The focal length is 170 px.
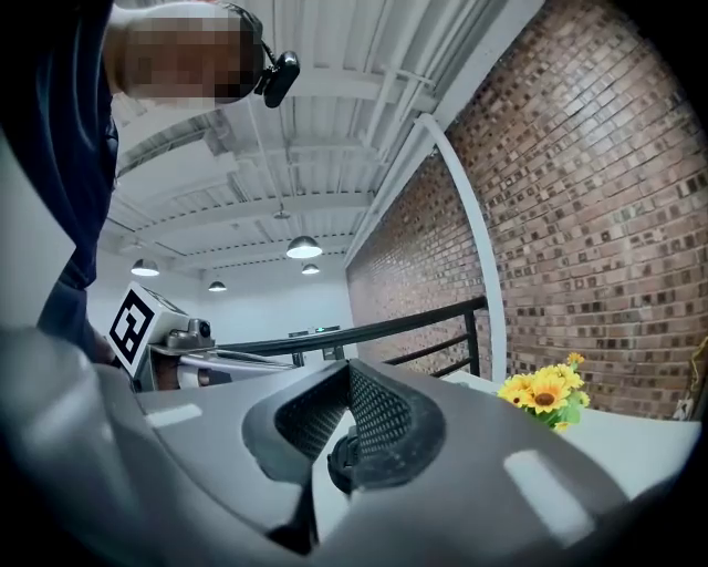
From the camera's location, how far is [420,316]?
91.3cm

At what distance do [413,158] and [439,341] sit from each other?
1.933 meters

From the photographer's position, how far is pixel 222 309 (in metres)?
4.015

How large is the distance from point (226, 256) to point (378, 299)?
3749mm

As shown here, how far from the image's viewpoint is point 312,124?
4.332 ft

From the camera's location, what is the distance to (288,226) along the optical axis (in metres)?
3.337

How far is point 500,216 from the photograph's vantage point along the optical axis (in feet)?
2.670

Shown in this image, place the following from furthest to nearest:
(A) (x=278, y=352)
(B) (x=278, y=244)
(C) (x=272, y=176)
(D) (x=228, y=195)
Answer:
(B) (x=278, y=244) → (D) (x=228, y=195) → (C) (x=272, y=176) → (A) (x=278, y=352)

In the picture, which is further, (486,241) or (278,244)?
(278,244)

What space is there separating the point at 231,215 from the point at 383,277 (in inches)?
104.58

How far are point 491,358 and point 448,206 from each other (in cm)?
125.6

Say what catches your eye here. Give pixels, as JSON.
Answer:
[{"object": "white ribbed ceiling", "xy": [331, 100]}]

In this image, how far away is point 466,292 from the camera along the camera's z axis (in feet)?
3.914

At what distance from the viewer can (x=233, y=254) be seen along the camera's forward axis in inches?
139.75

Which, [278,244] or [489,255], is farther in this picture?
[278,244]

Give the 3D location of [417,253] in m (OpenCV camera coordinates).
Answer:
(0.723, -0.279, 1.786)

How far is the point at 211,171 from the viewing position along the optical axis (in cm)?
118.1

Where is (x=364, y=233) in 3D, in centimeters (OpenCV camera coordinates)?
(22.3, -88.3, 321.0)
